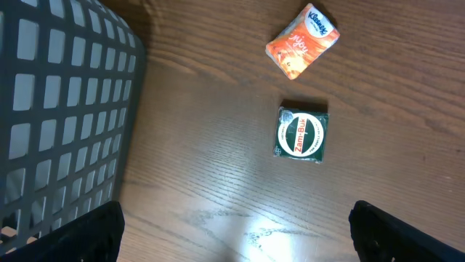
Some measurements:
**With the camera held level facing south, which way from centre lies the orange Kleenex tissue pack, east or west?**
west

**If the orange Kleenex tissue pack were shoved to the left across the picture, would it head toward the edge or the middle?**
the middle

